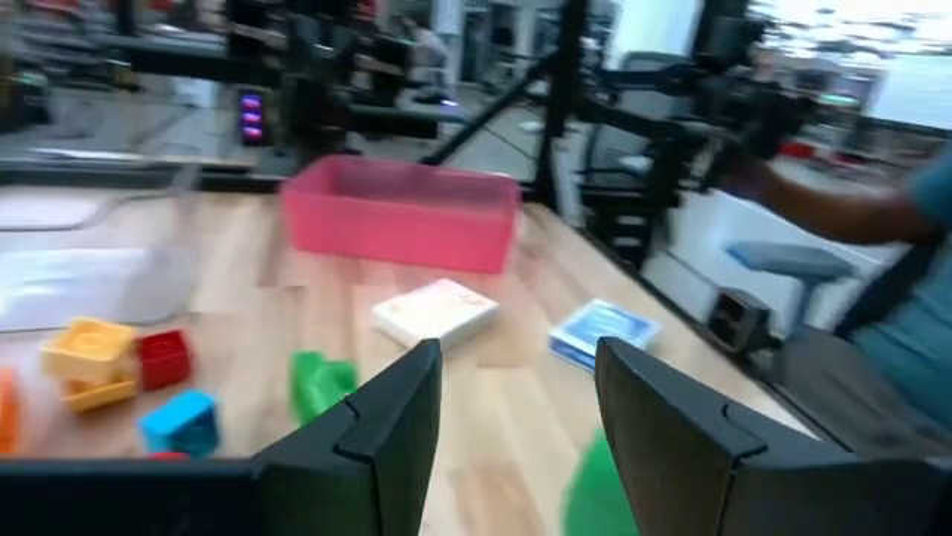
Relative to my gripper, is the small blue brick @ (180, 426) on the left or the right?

I'm going with left.

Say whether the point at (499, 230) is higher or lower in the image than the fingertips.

The point at (499, 230) is higher in the image.

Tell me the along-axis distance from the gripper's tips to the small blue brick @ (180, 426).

Still 10.5 centimeters.

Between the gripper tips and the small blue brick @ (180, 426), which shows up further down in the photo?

The small blue brick @ (180, 426) is further down in the photo.

